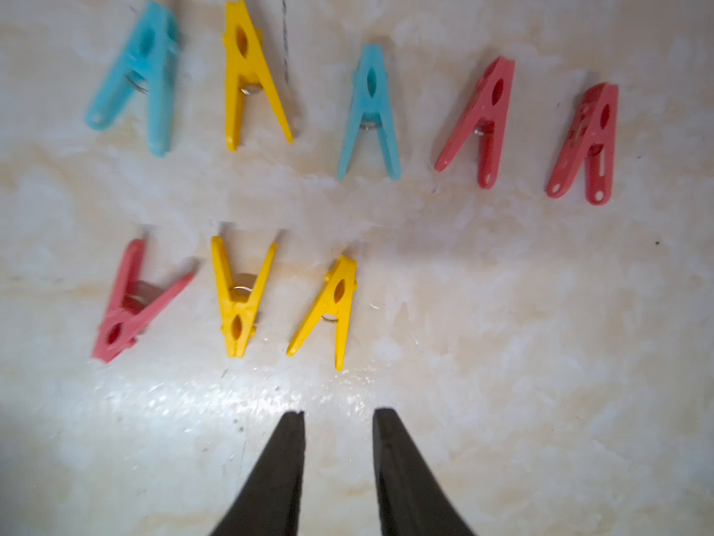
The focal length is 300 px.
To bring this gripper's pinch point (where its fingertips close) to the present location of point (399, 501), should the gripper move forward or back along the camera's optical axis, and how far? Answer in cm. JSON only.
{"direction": "back", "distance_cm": 3.0}

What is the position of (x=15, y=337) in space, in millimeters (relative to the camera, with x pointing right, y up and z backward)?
(-169, -32, -135)

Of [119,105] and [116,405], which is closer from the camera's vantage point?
[119,105]

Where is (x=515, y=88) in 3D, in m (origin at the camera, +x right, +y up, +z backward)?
(0.082, 0.087, -0.163)

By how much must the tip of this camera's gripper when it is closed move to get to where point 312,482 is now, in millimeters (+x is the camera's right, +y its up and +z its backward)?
(-20, -68, -82)

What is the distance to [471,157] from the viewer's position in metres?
0.164

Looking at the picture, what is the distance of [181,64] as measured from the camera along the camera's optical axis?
0.131 meters

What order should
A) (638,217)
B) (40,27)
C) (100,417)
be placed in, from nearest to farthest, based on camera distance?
(40,27)
(100,417)
(638,217)

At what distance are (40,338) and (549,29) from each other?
0.297 metres

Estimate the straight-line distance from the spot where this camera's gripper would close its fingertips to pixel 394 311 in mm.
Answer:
84

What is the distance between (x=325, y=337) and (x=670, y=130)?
224 millimetres

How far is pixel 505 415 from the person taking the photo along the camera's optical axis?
194 mm

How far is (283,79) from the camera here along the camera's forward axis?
0.141 metres

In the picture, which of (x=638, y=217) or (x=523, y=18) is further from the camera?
(x=638, y=217)

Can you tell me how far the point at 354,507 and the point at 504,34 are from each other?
260mm

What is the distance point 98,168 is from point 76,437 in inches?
5.17

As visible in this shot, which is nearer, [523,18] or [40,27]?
[40,27]

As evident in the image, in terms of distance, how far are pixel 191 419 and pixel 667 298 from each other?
29.2 centimetres

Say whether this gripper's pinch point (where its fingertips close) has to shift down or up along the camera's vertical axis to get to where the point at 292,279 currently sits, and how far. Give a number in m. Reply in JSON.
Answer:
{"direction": "up", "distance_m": 0.044}

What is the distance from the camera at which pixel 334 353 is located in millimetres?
167

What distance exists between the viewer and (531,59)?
16.2cm

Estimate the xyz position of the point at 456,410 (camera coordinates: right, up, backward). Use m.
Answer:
(0.059, -0.080, -0.187)

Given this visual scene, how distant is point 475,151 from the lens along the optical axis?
164mm

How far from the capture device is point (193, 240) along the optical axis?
0.473 ft

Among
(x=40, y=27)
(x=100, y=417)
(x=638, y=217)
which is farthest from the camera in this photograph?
(x=638, y=217)

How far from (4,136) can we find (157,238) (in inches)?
2.97

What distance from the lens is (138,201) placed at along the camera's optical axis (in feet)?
0.448
